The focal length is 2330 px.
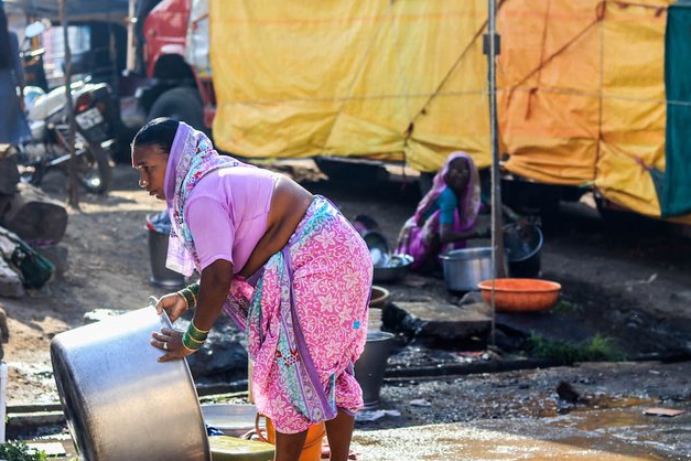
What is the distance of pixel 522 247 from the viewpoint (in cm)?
1861

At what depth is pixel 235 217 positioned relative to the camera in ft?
25.7

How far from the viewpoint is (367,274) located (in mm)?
8204

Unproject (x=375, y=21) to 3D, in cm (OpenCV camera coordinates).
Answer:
(30, -213, 2375)

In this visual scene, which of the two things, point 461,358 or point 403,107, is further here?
point 403,107

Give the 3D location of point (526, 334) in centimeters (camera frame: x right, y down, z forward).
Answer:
(120, 69, 1552)

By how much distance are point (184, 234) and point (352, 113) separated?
54.3 feet

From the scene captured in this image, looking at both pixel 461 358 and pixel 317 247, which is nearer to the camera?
pixel 317 247

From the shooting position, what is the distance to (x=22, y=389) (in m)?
12.4

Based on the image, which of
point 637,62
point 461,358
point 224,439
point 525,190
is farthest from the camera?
point 525,190

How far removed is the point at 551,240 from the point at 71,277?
639 cm

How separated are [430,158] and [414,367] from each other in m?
9.06

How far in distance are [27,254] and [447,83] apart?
24.5 feet

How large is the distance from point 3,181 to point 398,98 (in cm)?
711

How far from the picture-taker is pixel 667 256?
20.8m

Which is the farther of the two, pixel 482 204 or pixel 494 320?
pixel 482 204

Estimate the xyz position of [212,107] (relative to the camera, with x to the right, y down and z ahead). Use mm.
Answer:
(-1535, -1415, 26884)

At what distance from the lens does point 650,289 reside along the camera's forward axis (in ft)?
60.9

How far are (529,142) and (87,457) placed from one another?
43.9 ft

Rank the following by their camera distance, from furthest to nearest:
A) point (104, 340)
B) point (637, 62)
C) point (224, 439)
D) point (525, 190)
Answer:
point (525, 190) → point (637, 62) → point (224, 439) → point (104, 340)

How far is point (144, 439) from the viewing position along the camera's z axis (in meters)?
7.91

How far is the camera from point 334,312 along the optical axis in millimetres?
8051

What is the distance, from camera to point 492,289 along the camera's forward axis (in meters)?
15.7
